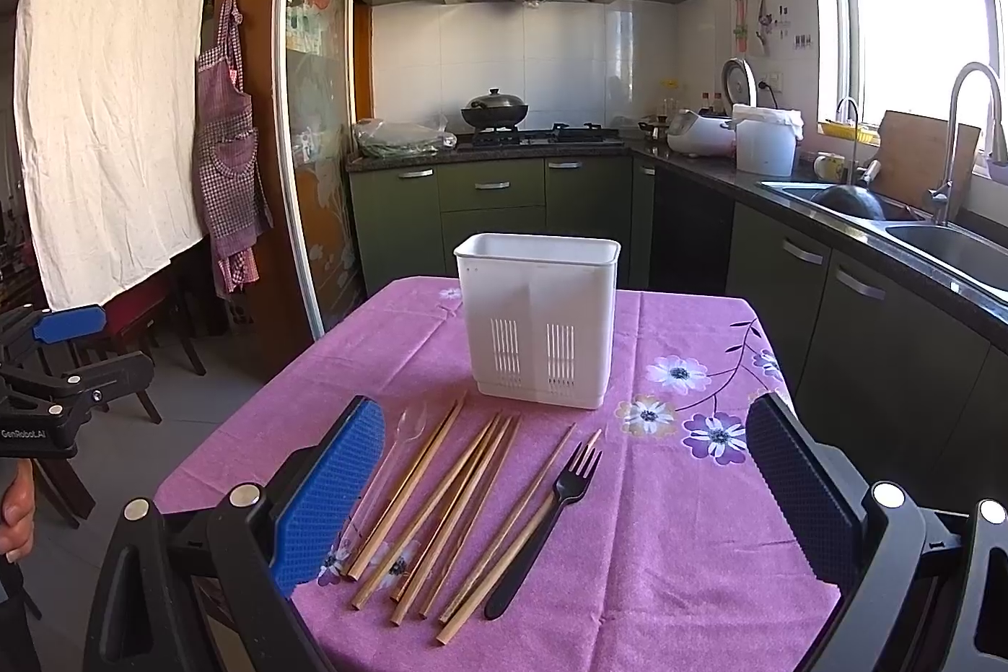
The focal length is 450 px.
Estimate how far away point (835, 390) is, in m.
0.755
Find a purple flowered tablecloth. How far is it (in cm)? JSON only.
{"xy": [671, 561], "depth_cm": 26.2}
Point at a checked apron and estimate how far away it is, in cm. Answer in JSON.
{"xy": [227, 157], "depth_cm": 107.7}
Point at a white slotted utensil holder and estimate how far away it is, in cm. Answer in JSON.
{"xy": [537, 319], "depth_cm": 39.4}
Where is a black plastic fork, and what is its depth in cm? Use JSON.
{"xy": [564, 496], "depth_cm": 31.8}
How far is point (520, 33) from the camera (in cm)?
213.9
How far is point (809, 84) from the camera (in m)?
1.403
